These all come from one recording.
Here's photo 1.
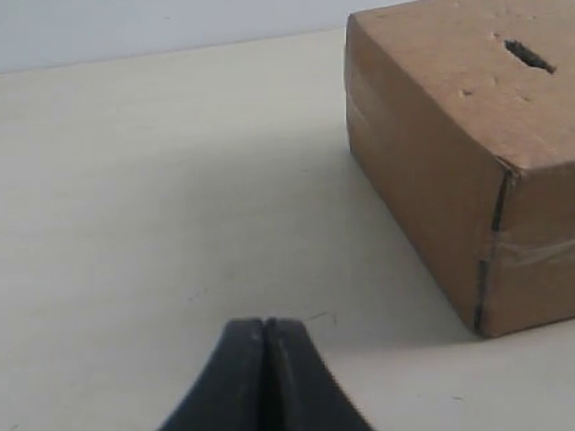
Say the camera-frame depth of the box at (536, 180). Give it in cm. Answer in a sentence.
In this image, the depth of the box at (536, 180) is roughly 27.3 centimetres.
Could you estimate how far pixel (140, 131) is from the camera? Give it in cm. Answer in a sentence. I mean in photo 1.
In camera coordinates, pixel (140, 131) has a depth of 53.6 centimetres.
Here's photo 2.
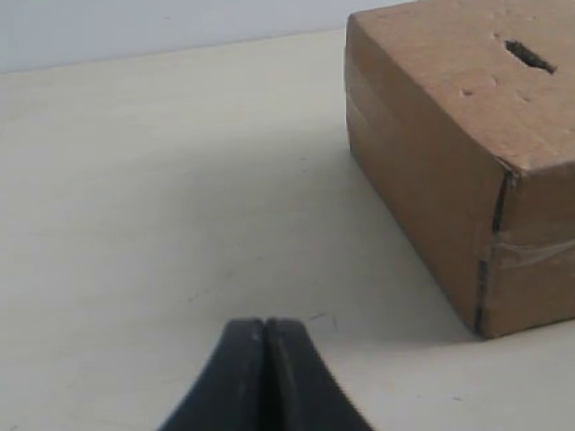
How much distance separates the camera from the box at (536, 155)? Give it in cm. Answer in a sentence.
Relative to the camera, the box at (536, 155) sits at a depth of 27.8 centimetres.
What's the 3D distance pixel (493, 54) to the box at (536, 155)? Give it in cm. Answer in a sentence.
The distance separating pixel (493, 54) and the box at (536, 155) is roughly 10.2 centimetres.
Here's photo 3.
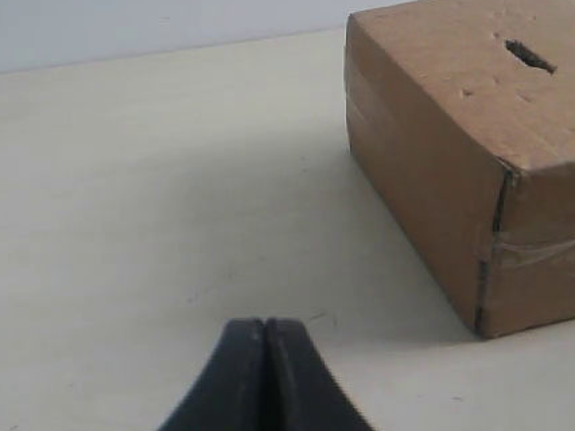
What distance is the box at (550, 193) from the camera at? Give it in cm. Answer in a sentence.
The distance from the camera to the box at (550, 193) comes out to 27.9 centimetres.
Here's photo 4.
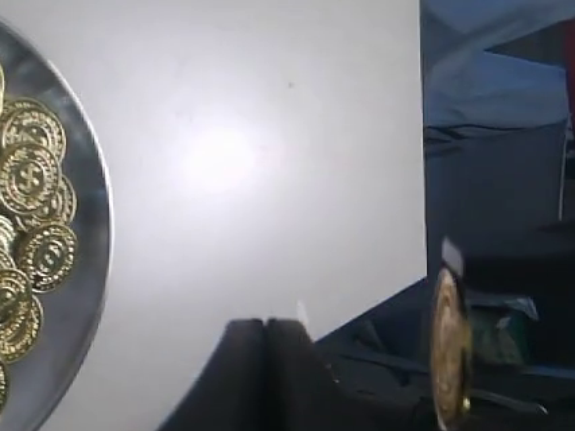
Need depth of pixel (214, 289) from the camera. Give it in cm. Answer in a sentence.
The camera sees pixel (214, 289) at a depth of 45.7 centimetres.
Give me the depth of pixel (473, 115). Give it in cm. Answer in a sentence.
From where the picture was taken, pixel (473, 115) is about 217.2 centimetres away.
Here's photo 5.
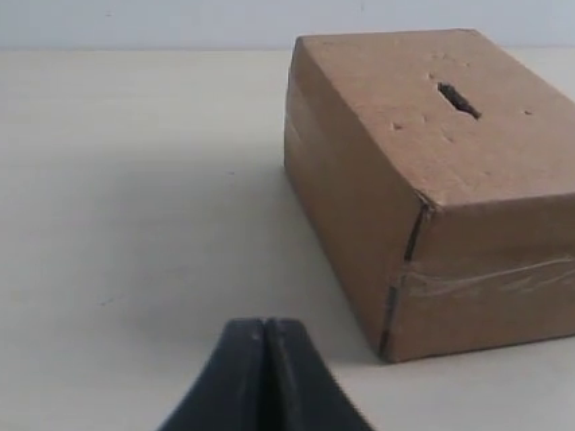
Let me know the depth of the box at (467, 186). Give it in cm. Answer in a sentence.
The box at (467, 186) has a depth from the camera of 29.7 centimetres.
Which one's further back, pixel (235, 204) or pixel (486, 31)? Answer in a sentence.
Comparing pixel (235, 204) with pixel (486, 31), the object at greater depth is pixel (486, 31).
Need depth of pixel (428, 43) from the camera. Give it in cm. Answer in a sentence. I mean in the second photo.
Relative to the camera, pixel (428, 43) sits at a depth of 37.5 centimetres.
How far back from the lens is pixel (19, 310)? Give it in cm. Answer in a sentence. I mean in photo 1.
The range from the camera to pixel (19, 310) is 37.9 centimetres.
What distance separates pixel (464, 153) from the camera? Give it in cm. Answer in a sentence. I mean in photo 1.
The distance from the camera to pixel (464, 153) comes out to 30.1 centimetres.
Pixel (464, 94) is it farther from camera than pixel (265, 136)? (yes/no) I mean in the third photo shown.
no
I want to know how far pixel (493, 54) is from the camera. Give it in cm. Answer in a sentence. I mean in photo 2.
Along the camera's viewing axis, pixel (493, 54) is 35.8 centimetres out.
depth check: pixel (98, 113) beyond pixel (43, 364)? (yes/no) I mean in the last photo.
yes
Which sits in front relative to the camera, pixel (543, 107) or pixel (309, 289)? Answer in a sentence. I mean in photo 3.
Between pixel (543, 107) and pixel (309, 289), the one that comes first in depth is pixel (543, 107).
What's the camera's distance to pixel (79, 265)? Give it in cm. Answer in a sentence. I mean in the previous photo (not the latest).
The image puts pixel (79, 265) at a depth of 32.9 centimetres.
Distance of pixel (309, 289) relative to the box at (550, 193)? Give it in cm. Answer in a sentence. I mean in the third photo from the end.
The direct distance between the box at (550, 193) and pixel (309, 289) works out to 14.5 centimetres.
